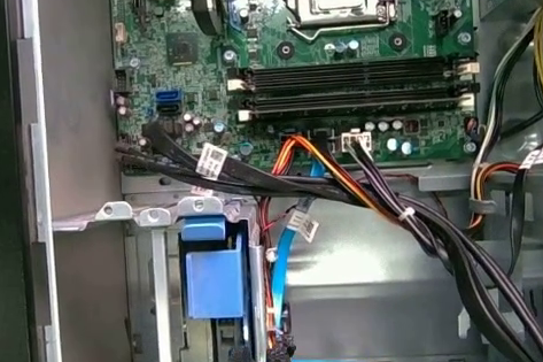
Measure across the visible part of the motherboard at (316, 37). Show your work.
Physical size ≈ 24.1 cm
Opposite edges: (114, 37), (474, 37)
Size in the image = 474 − 114 = 360 px
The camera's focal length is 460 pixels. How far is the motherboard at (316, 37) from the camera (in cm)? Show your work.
Depth = focal length × physical size / size in the image = 460 × 24.1 / 360 = 30.8 cm
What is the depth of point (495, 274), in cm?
22.5
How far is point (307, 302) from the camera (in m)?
0.330
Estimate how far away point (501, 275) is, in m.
0.225
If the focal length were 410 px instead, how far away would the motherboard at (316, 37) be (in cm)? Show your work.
Depth = focal length × physical size / size in the image = 410 × 24.1 / 360 = 27.4 cm
